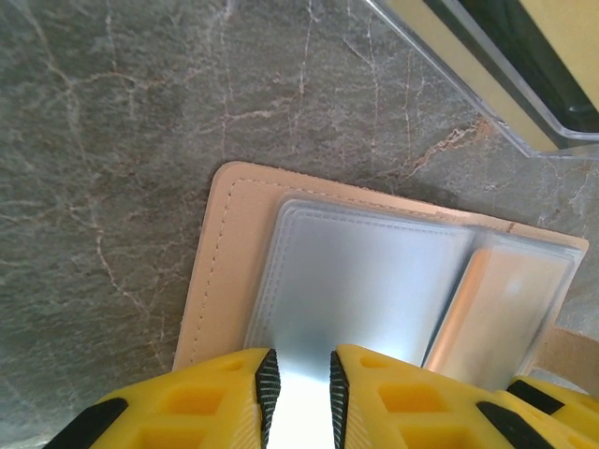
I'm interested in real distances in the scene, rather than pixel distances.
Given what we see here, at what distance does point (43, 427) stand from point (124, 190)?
0.056 metres

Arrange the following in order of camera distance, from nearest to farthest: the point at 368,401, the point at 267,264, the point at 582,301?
the point at 368,401, the point at 267,264, the point at 582,301

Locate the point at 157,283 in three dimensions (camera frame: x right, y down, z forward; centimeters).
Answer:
(-2.9, 1.3, 7.9)

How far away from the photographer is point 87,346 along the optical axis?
0.077m

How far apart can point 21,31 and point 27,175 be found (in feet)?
0.073

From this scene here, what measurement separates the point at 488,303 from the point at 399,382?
70 millimetres

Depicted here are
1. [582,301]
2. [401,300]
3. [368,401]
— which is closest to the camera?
[368,401]

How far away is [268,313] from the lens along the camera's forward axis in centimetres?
8.9

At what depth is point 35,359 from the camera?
2.87 inches

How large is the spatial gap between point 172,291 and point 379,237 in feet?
0.171

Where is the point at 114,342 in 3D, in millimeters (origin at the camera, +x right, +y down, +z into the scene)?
(-39, 25, 79)

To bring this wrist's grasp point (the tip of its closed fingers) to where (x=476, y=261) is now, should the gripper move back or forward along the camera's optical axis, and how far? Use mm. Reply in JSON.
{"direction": "forward", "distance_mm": 21}

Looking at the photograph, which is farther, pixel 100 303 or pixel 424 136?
pixel 424 136

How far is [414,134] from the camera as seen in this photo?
95 millimetres

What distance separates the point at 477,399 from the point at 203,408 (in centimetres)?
5.1

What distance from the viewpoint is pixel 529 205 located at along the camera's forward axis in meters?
0.127

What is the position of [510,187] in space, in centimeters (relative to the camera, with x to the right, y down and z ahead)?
(7.1, -1.2, 12.0)

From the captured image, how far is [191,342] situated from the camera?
84 millimetres

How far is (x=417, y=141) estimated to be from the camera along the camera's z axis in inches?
3.78

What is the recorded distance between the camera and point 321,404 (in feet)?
0.349

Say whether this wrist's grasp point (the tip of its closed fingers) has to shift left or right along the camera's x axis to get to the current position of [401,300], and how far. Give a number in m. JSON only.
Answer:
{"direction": "right", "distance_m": 0.030}

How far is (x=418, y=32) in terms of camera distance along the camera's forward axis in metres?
0.081

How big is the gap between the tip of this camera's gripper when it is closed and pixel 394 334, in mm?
33

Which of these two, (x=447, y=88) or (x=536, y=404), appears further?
(x=536, y=404)

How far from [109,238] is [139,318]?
0.020m

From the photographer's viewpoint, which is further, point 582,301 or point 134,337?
point 582,301

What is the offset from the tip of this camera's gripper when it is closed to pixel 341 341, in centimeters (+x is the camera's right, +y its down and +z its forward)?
(1.2, -0.3, 0.8)
